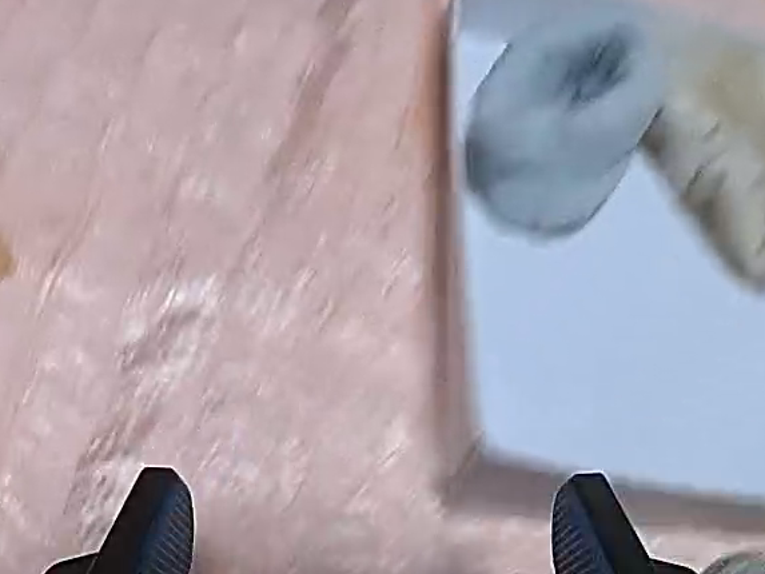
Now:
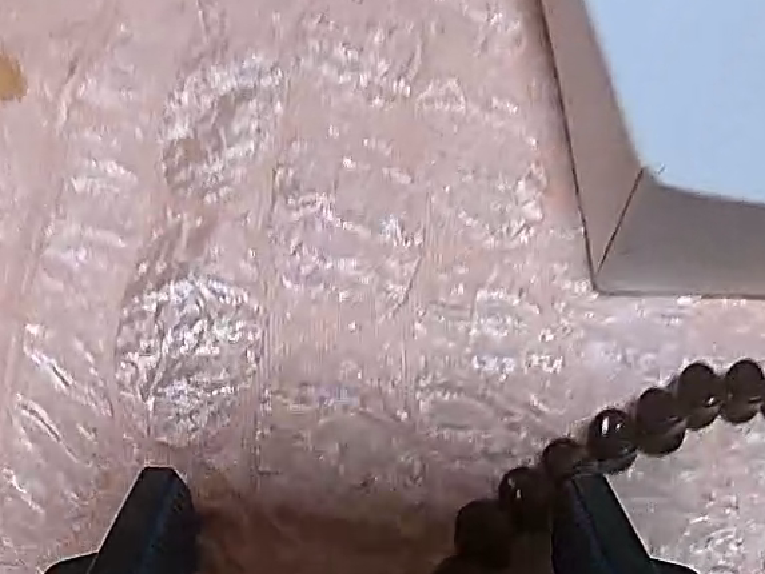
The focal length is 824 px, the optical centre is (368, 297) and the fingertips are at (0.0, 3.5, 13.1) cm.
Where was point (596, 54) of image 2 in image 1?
[466, 326]
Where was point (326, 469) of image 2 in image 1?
out of view
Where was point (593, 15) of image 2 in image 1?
[471, 290]
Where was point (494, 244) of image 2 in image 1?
[368, 465]
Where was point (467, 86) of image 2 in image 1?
[370, 327]
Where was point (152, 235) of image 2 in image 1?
[104, 420]
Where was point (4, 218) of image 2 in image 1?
out of view
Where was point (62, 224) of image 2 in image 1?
[33, 397]
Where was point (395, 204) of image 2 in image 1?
[296, 426]
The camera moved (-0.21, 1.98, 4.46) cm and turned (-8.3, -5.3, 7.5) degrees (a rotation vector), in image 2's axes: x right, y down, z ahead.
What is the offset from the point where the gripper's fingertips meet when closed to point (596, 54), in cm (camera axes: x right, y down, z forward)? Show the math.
Match in image 1: (466, 326)
Lens distortion: too large to triangulate
Depth by eye ≈ 14.0 cm
Right of the camera ≈ 4.1 cm
Down from the camera ≈ -4.4 cm
From the fingertips = (right, down, depth) - fingertips = (4.1, -4.4, 14.0) - (0.0, 3.5, 13.1) = (4.1, -7.9, 0.9) cm
Is that point where the fingertips would close? no
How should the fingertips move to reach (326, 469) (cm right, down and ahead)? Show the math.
Match in image 1: out of view, so can't triangulate
Depth by eye ≈ 12.8 cm
Right of the camera = (x - centre x) · depth / focal length = (326 - 368) · 12.8 / 824 = -0.7 cm
Down from the camera = (y - centre y) · depth / focal length = (469 - 297) · 12.8 / 824 = 2.7 cm
From the fingertips = (right, down, depth) - fingertips = (-0.7, 2.7, 12.8) - (0.0, 3.5, 13.1) = (-0.7, -0.8, -0.3) cm
Is that point where the fingertips would close? yes
